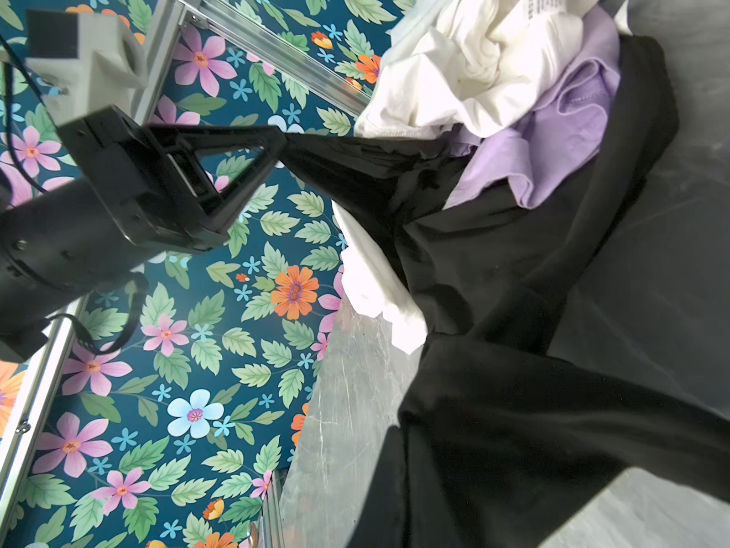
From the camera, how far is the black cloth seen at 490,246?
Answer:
0.201 m.
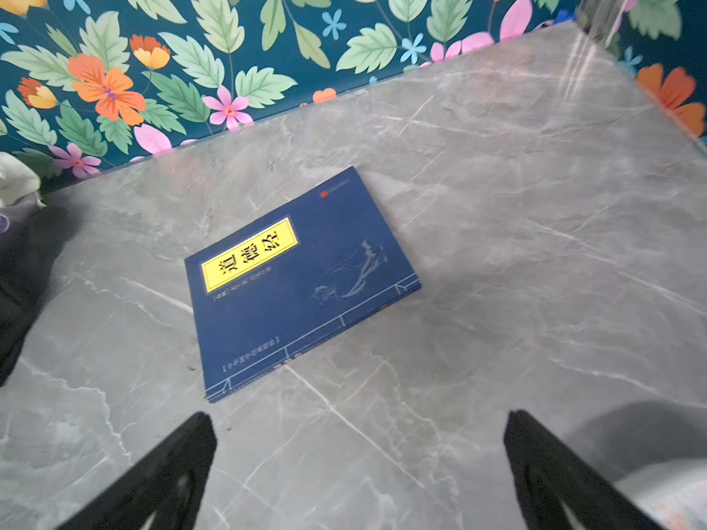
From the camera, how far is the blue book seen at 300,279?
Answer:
0.255 m.
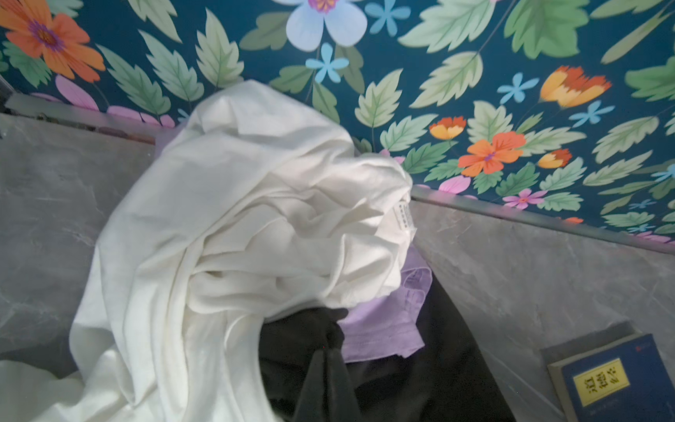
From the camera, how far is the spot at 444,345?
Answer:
0.247 m.
